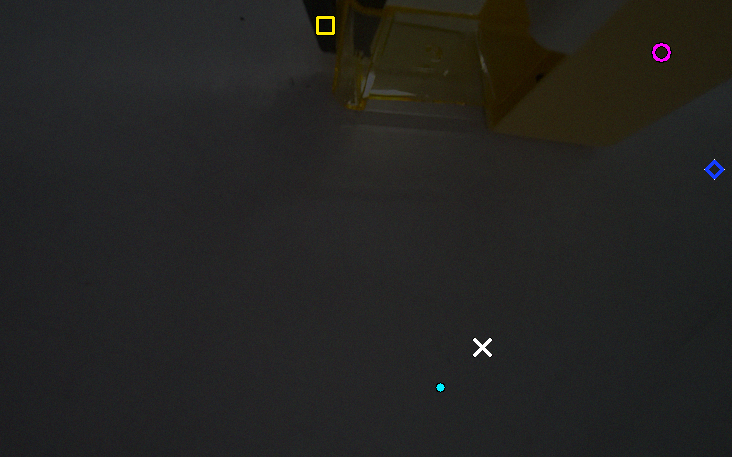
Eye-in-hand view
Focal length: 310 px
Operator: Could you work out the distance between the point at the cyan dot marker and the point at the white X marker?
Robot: around 1.6cm
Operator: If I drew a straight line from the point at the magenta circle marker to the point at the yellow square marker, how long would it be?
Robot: around 8.4cm
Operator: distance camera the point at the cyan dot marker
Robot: around 8.4cm
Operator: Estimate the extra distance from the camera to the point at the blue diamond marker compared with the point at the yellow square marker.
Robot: around 4.9cm
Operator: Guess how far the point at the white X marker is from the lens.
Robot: around 8.9cm
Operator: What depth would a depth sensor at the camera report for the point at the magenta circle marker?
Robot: around 8.0cm
